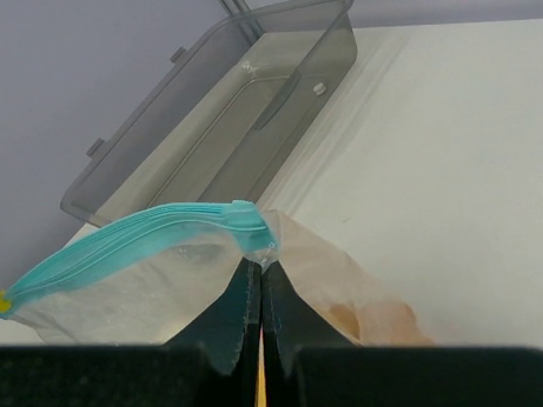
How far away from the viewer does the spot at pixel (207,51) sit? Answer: Looks like 0.777 m.
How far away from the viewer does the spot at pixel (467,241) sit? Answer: Looks like 0.376 m.
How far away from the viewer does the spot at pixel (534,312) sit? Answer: Looks like 0.315 m.
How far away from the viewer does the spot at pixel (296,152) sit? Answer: Looks like 0.581 m.
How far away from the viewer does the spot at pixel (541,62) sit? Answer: Looks like 0.460 m.
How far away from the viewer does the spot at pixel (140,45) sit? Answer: Looks like 0.794 m.
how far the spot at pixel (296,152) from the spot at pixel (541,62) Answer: About 0.278 m, straight-line.
